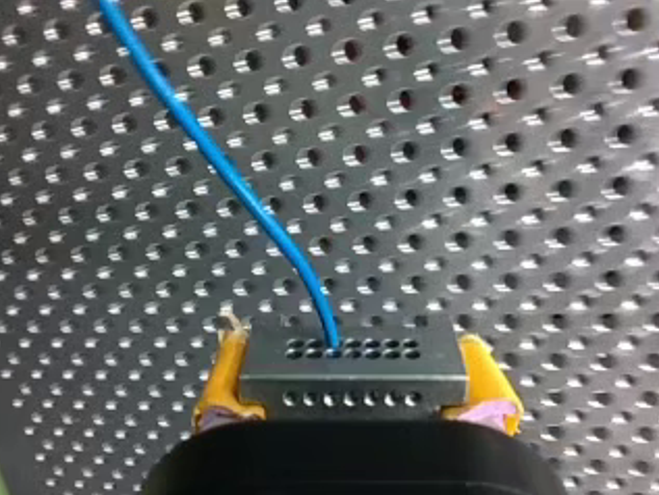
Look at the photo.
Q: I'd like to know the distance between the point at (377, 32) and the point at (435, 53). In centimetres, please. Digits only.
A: 2.3
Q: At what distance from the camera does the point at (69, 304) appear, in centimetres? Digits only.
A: 32.3
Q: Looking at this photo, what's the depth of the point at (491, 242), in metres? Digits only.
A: 0.261
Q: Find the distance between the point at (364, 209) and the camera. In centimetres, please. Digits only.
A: 26.8
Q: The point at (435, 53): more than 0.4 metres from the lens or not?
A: nope
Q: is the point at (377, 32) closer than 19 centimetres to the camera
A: nope
